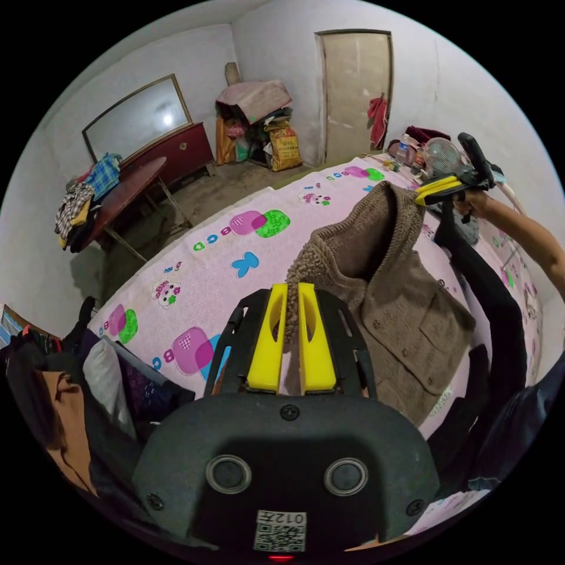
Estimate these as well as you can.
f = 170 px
What's the 3D distance the point at (178,302) to the point at (276,216)? Roughly is fine. 0.45m
Verify: the point at (403,355) has smaller depth from the camera than the point at (210,252). Reply YES or NO. YES
So which is further, the point at (276,216) or the point at (178,302)? The point at (276,216)
Let me know the depth of the point at (182,269). Roughly is fine. 0.51m
